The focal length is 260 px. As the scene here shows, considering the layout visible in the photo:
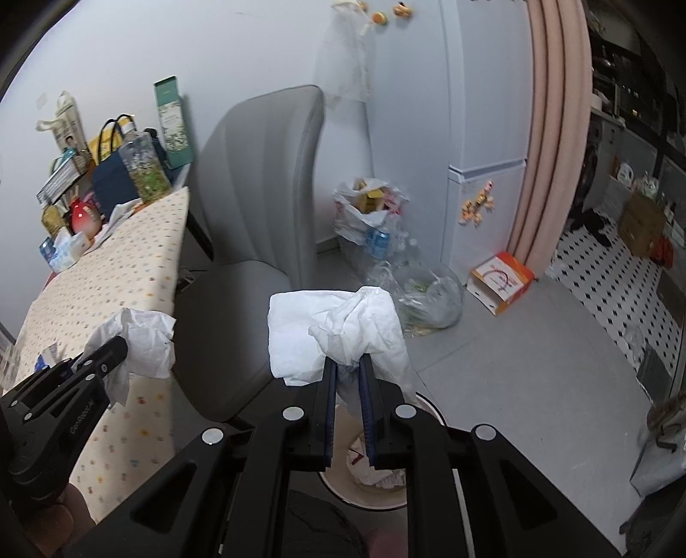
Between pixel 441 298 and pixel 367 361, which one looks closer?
pixel 367 361

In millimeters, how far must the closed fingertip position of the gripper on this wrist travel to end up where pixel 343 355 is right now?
16

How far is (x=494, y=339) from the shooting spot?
3.046 ft

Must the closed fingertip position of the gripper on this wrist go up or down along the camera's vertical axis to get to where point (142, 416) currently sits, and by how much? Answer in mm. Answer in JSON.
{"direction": "down", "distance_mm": 74}

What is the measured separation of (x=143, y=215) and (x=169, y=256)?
244mm

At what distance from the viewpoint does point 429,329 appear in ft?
3.235

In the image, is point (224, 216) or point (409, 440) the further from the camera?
point (224, 216)

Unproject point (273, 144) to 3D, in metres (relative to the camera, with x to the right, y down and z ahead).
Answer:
(-0.148, -0.321, 0.488)

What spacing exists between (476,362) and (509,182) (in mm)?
709

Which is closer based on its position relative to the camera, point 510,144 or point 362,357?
point 362,357

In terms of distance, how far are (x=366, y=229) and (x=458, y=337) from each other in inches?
21.89

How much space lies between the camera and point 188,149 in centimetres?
72.0

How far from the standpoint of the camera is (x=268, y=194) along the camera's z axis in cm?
57.7

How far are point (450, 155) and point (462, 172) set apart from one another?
0.218 feet

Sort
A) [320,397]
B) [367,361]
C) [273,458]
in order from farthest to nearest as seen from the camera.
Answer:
[367,361]
[320,397]
[273,458]

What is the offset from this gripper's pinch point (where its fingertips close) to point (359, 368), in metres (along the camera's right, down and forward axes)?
(0.006, -0.004, -0.017)

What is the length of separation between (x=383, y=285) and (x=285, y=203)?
0.583m

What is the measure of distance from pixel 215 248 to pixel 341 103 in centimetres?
77.8

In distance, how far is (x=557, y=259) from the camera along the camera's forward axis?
3.759 ft

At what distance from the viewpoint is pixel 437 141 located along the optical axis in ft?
2.264

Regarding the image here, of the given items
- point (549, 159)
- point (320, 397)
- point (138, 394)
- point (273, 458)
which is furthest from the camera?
point (549, 159)

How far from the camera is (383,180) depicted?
110.2 centimetres

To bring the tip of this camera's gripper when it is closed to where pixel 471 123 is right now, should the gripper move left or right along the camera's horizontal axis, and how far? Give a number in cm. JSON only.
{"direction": "right", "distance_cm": 36.4}

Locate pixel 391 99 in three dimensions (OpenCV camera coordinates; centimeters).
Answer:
(17.6, -69.8, 74.6)

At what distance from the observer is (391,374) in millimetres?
120

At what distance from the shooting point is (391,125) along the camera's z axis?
2.748ft

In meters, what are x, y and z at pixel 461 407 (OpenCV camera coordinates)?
(0.410, 0.390, 0.784)
